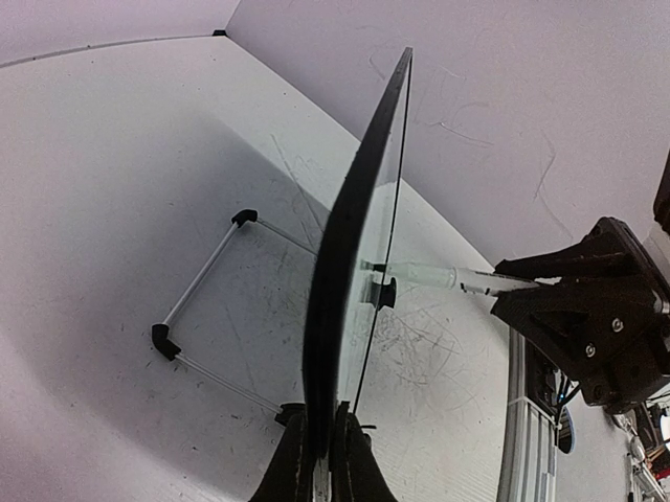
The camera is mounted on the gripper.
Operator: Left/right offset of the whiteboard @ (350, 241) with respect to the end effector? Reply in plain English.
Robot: 3 mm to the right to line up with the whiteboard @ (350, 241).
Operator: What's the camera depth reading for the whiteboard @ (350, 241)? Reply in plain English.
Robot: It's 53 mm away.
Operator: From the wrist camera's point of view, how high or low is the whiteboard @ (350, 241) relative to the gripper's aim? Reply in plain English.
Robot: Shift 65 mm up to line up.
